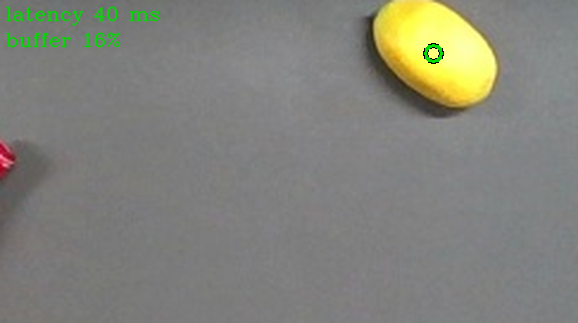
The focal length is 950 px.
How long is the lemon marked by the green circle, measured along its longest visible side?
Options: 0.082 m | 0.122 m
0.082 m
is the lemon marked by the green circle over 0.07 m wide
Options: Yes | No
No
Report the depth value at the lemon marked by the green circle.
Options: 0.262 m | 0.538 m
0.538 m
